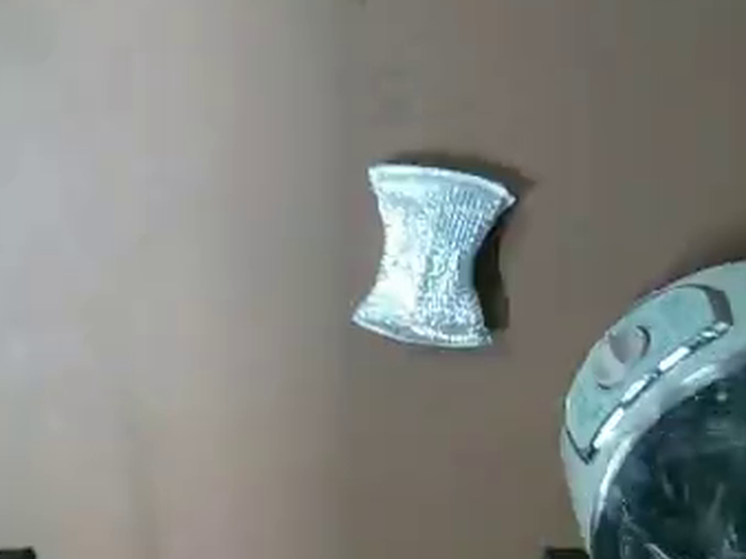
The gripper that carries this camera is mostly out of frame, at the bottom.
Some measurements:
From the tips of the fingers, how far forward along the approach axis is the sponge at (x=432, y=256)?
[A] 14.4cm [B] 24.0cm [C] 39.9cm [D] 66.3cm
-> C
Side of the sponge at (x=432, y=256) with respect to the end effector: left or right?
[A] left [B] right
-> B
